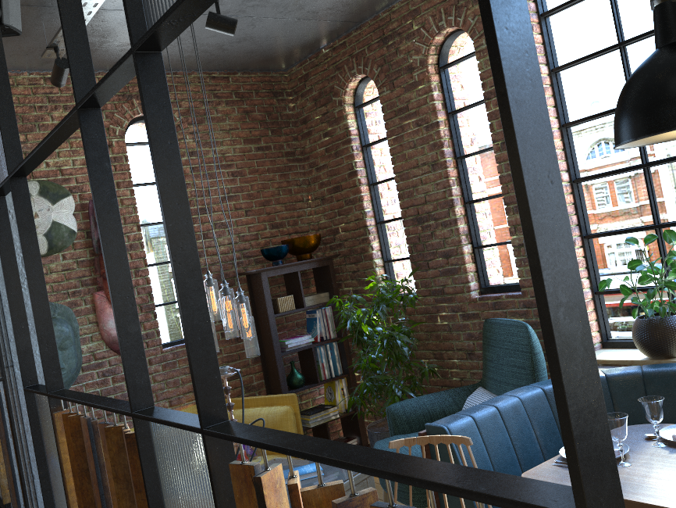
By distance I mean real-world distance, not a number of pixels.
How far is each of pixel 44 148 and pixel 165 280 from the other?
11.7 feet

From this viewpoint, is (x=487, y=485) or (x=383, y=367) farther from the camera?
(x=383, y=367)

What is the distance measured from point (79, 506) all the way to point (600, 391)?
5.66 feet

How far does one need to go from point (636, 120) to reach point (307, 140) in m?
3.76

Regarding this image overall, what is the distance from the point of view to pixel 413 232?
5.02m

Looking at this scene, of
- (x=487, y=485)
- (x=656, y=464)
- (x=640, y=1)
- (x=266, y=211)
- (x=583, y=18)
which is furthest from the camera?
(x=266, y=211)

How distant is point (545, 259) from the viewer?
0.58 meters

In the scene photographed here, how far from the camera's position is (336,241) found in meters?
5.75

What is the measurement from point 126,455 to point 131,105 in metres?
3.98

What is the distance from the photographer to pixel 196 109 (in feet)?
17.7

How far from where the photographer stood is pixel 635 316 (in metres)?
3.93

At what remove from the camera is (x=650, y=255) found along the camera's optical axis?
3.67 metres

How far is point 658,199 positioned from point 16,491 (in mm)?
3526

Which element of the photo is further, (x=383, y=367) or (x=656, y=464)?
(x=383, y=367)

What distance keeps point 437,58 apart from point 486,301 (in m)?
1.67

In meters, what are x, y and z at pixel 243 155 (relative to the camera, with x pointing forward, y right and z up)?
(5.61, -0.78, 0.81)

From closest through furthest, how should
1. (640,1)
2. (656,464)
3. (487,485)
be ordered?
(487,485) < (656,464) < (640,1)

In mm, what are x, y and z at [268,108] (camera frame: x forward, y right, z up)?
(5801, -597, 1236)

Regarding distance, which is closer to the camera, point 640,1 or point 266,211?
point 640,1

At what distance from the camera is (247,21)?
15.1ft

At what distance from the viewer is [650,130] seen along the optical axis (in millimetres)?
2310

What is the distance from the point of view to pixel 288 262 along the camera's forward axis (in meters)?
5.75

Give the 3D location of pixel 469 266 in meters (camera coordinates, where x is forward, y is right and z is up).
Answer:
(4.71, 0.88, -0.09)
